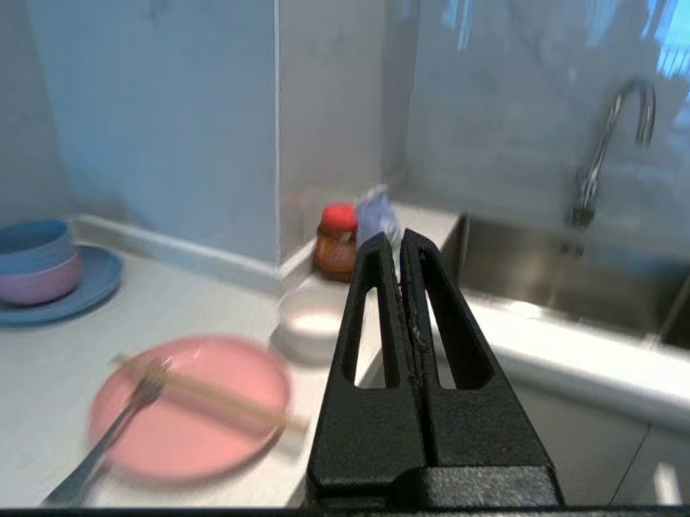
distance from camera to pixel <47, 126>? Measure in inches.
~31.2 inches
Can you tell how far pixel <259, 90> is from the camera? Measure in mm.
~593 millimetres
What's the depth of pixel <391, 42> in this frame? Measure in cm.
~90.3 centimetres
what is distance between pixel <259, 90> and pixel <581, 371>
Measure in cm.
~55.2 centimetres
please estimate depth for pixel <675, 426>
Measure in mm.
~599 millimetres
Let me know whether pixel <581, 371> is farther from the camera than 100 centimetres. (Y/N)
N
